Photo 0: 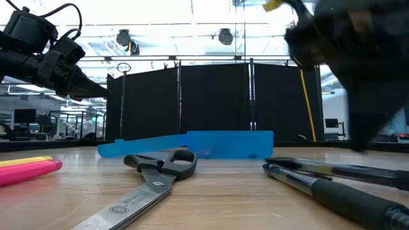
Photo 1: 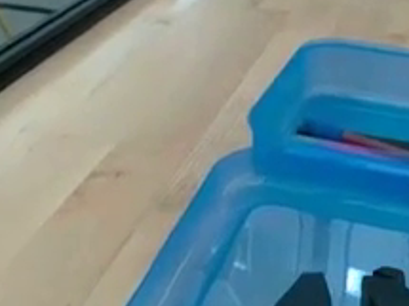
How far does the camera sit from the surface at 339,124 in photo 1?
about 39.7 centimeters
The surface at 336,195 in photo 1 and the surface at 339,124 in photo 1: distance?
about 10.1 centimeters
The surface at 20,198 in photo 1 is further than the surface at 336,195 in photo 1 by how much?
about 4.7 centimeters
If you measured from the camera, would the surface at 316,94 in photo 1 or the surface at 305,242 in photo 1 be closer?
the surface at 305,242 in photo 1
